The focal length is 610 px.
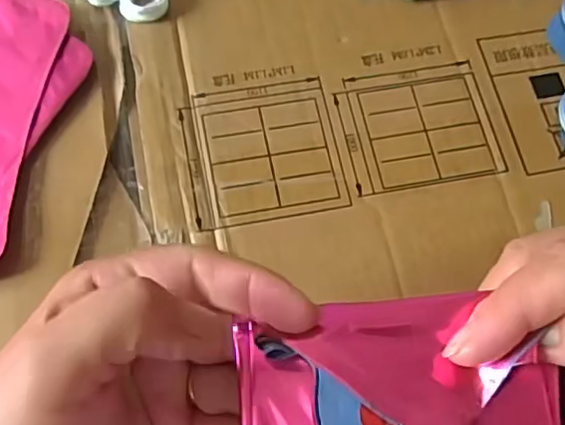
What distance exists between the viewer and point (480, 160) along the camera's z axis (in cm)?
34.1

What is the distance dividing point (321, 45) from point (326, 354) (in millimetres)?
225

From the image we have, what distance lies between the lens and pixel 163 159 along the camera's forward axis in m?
0.33

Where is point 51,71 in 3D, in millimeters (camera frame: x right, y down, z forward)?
(-129, -79, 338)

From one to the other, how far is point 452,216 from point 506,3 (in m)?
0.15

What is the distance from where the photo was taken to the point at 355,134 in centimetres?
34.4

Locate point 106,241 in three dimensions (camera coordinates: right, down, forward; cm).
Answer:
(-9.1, 1.5, 31.3)

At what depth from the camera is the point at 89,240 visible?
31.2 cm

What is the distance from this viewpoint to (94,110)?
33.8 centimetres

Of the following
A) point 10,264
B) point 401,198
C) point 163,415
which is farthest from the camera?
point 401,198

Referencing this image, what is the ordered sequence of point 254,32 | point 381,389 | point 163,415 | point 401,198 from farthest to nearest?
1. point 254,32
2. point 401,198
3. point 163,415
4. point 381,389

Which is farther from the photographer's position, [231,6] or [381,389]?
[231,6]

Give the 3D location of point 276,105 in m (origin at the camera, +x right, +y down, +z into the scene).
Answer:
(-0.003, -0.061, 0.348)

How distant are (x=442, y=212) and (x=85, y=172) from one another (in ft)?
0.63

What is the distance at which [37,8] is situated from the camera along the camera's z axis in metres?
0.35

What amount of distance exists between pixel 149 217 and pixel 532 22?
258mm

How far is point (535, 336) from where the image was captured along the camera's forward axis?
183mm

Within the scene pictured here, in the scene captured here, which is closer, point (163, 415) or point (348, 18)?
point (163, 415)

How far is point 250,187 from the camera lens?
0.33 metres

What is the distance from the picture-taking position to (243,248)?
31.7cm

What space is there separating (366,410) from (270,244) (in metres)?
0.14

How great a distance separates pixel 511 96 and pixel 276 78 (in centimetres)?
13.7

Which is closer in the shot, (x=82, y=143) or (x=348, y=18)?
(x=82, y=143)
